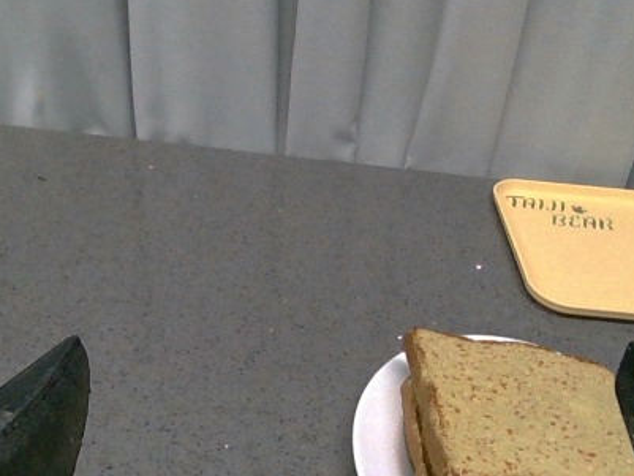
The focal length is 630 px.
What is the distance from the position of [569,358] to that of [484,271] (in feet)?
0.637

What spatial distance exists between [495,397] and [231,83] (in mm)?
486

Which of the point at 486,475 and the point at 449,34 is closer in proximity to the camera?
the point at 486,475

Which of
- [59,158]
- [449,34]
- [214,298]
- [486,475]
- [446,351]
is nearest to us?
[486,475]

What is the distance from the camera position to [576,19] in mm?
640

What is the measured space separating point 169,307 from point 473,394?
257mm

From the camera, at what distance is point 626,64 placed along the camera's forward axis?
65.6 centimetres

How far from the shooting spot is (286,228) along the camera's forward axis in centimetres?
62.0

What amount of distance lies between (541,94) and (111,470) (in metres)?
0.564

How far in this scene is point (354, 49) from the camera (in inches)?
26.42

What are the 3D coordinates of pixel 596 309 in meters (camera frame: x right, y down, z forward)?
(0.231, 0.059, 0.530)

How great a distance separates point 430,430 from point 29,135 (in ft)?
2.088

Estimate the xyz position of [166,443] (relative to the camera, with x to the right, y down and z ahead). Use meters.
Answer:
(-0.094, 0.128, 0.388)

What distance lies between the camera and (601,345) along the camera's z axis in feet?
1.677

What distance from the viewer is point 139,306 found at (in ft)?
1.643

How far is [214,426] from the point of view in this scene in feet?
1.325

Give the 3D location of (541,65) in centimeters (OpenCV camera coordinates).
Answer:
(23.4, -18.0, 67.0)

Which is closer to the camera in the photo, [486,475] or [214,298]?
[486,475]

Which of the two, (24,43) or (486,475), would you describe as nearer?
(486,475)

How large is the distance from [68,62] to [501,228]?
0.516m

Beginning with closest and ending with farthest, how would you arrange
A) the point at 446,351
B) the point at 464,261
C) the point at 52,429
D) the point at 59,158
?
the point at 52,429 → the point at 446,351 → the point at 464,261 → the point at 59,158

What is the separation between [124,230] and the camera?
595 mm

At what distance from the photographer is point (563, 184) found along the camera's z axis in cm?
72.5
